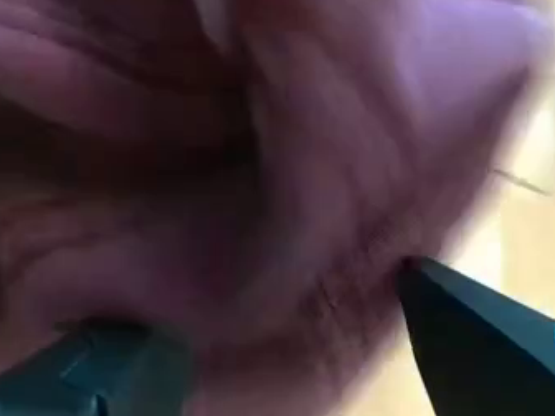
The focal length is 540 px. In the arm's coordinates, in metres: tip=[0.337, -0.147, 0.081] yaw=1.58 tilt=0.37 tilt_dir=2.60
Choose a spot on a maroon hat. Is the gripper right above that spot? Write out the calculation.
Maroon hat: pixel (281, 230)
Where the gripper would land: (312, 289)
Error right in the image ≈ -0.011 m
Error up in the image ≈ 0.014 m
Image right, in the arm's axes = (cos(yaw), sin(yaw)) = (cos(1.58), sin(1.58)) = (-0.009, 1.000)
Image up, in the arm's axes = (-sin(yaw), cos(yaw)) = (-1.000, -0.009)
Move = error right * image right + error up * image up = -0.011 * (-0.009, 1.000) + 0.014 * (-1.000, -0.009) = (-0.014, -0.011) m
Target = tip + move = (0.337, -0.147) + (-0.014, -0.011) = (0.323, -0.158) m
Distance to move = sqrt((-0.014)^2 + (-0.011)^2) = 0.018 m
Lined up (within 0.02 m)? 0.018 < 0.02, so yes
